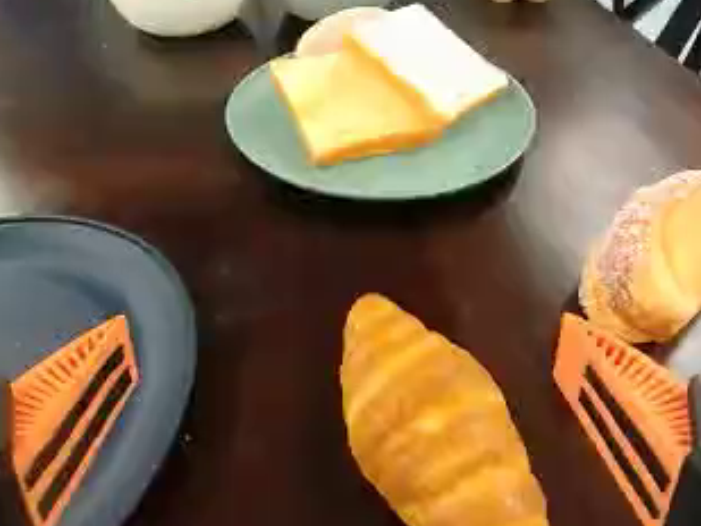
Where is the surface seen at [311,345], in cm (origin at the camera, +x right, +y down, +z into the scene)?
(-2.0, 4.4, 29.7)

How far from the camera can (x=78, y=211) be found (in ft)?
1.23

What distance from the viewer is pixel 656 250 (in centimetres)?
26.8

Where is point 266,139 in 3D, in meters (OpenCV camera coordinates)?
(-0.065, -0.098, 0.418)

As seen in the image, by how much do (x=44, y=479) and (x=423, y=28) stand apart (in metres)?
0.43

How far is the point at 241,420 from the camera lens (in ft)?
0.87

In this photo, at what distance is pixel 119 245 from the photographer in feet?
1.08

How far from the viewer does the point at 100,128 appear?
0.45 metres

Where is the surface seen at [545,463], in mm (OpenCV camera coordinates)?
(88, 90, 251)

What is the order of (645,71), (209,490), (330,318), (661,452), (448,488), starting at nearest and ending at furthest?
(661,452)
(448,488)
(209,490)
(330,318)
(645,71)

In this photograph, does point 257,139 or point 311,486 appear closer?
point 311,486

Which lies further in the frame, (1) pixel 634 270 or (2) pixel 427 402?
(1) pixel 634 270

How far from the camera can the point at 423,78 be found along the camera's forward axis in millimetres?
413

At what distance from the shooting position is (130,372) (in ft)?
0.61

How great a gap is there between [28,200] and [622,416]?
39.5 cm

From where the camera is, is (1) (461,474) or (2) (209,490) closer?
(1) (461,474)

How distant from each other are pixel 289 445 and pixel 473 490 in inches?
3.51

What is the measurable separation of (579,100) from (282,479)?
0.41 m

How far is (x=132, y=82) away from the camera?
508mm

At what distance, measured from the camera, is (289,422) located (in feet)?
0.87

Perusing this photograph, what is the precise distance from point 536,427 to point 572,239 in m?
0.14

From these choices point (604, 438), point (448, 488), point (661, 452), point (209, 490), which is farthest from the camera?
point (209, 490)

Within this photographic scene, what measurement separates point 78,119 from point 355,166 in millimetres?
256
